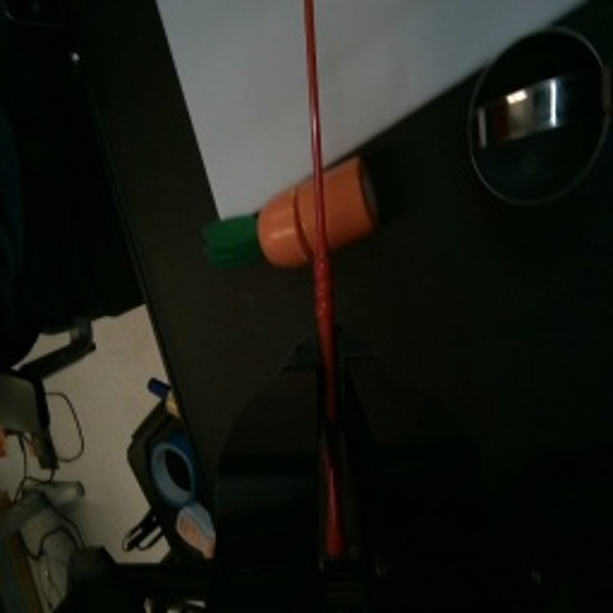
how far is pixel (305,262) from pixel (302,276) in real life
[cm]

Somewhere around 2.9 cm.

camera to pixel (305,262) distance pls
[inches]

Close to 9.6 in.

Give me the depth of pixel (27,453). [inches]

I'd estimate 81.6 in.

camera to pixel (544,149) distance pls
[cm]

19.1 cm.

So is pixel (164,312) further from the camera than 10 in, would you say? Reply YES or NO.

YES

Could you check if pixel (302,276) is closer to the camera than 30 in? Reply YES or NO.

YES

